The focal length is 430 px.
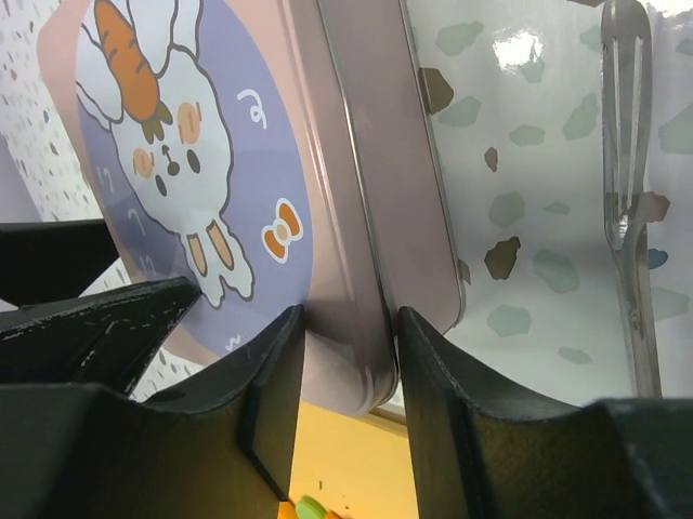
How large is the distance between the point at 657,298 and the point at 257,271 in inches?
5.35

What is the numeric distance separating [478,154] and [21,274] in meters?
0.24

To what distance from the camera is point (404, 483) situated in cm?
26.6

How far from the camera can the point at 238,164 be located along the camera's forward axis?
0.471 feet

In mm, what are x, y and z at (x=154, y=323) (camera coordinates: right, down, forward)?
(-88, 25, 186)

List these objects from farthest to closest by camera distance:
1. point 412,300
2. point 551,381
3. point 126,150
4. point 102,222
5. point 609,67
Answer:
point 102,222 > point 126,150 > point 551,381 > point 412,300 > point 609,67

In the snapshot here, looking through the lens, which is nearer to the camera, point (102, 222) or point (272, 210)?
point (272, 210)

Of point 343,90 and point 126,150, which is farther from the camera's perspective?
point 126,150

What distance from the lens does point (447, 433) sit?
7.4 centimetres

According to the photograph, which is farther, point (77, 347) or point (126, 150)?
point (126, 150)

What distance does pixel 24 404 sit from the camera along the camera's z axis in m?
0.03

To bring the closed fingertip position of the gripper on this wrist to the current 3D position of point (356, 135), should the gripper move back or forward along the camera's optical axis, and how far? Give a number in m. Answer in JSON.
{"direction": "back", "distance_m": 0.023}

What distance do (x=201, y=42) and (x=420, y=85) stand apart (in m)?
0.08

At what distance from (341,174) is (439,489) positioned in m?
0.08

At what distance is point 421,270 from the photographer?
0.16 m

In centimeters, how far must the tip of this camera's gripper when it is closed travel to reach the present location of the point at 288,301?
2.3

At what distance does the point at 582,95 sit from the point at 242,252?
12.5 cm

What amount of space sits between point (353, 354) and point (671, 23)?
0.13m

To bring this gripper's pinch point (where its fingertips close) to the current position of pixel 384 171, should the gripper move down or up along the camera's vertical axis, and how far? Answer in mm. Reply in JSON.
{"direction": "up", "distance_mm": 48}

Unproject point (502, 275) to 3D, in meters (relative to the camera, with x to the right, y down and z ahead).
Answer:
(0.058, 0.004, 0.168)

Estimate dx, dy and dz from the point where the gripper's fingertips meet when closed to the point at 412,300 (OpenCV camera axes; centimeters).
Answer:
(2.2, -0.6, 0.2)

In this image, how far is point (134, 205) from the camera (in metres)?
0.21

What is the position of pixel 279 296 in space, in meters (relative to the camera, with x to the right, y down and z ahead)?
(-0.027, 0.011, 0.155)

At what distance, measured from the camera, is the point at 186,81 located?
0.481 ft

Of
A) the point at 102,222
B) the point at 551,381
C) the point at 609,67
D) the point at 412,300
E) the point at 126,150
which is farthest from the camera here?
the point at 102,222

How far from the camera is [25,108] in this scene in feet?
1.58

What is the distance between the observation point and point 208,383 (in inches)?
3.19
